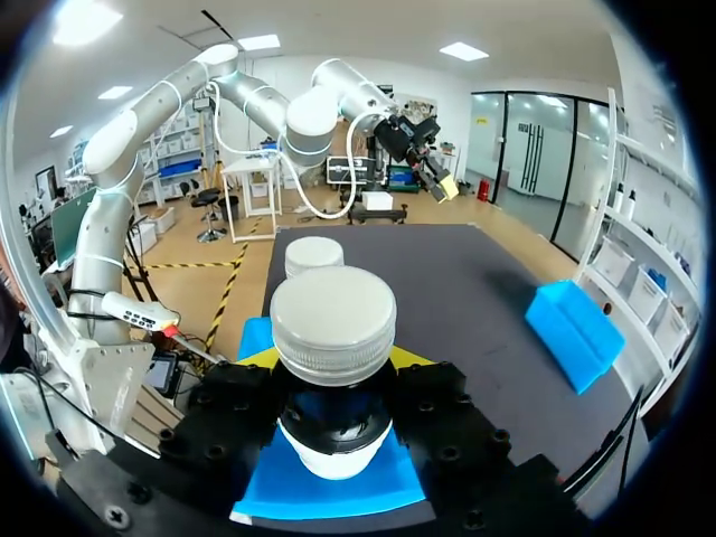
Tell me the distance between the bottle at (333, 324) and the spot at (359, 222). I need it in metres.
2.579 m
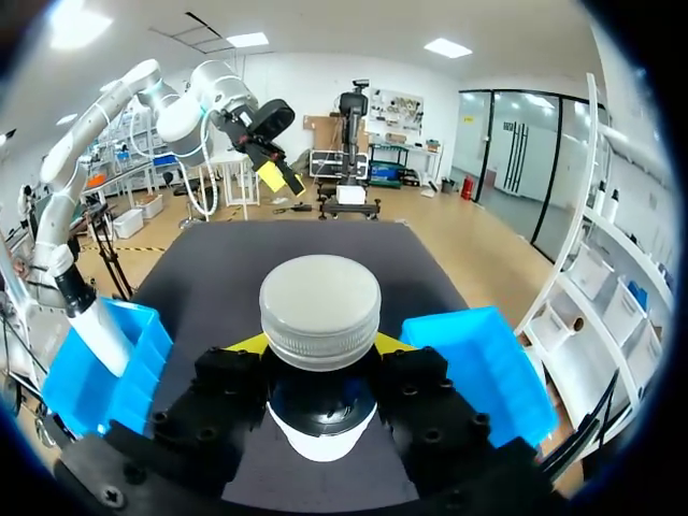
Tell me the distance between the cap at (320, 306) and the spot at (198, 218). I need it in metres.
2.765 m
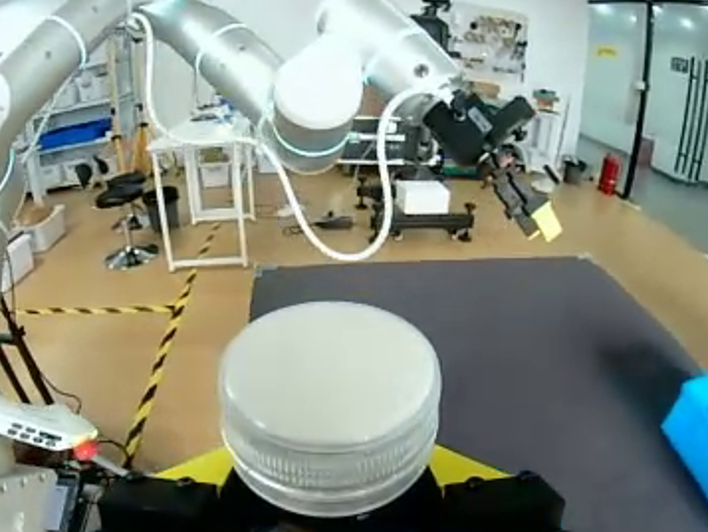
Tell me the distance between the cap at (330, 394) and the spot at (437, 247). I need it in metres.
2.584 m
